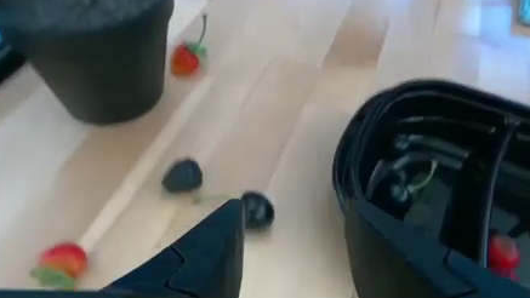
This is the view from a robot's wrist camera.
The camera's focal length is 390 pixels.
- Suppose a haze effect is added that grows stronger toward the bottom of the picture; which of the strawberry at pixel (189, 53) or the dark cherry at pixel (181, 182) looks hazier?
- the dark cherry
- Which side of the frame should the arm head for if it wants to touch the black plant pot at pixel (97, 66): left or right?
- left
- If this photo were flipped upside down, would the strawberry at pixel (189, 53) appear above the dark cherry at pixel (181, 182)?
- no
